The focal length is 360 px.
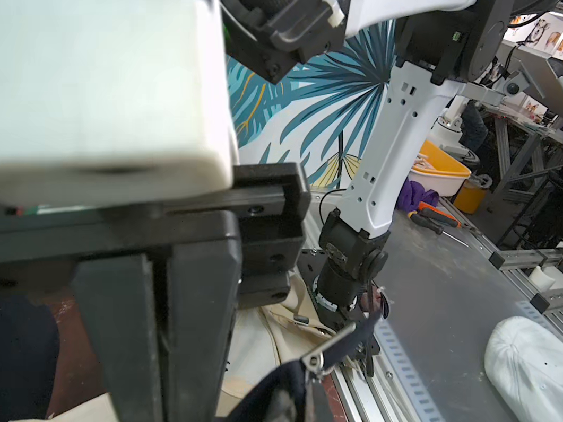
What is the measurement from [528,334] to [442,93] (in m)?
0.43

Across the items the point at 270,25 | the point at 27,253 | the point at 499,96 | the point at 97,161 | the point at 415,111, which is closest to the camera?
the point at 97,161

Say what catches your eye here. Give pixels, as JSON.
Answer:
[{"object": "metal buckle", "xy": [318, 359]}]

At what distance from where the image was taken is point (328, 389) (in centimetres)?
44.3

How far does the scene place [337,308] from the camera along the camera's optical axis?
53.3 centimetres

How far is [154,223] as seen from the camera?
109mm

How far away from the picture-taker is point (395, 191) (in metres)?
0.43

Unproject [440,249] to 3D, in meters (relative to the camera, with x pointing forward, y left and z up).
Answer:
(0.790, -0.359, -0.080)

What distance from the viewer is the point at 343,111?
2.476 ft

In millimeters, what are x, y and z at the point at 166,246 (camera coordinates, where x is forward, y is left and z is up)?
(107, 33, -10)

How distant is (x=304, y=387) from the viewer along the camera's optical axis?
91mm

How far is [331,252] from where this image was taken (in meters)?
0.49

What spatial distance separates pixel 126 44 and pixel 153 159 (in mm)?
13

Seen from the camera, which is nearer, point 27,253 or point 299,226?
point 27,253

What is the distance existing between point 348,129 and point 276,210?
0.69m

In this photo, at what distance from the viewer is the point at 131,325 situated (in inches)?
3.92

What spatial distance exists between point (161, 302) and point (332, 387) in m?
0.40

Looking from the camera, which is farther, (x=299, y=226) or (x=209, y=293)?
(x=299, y=226)
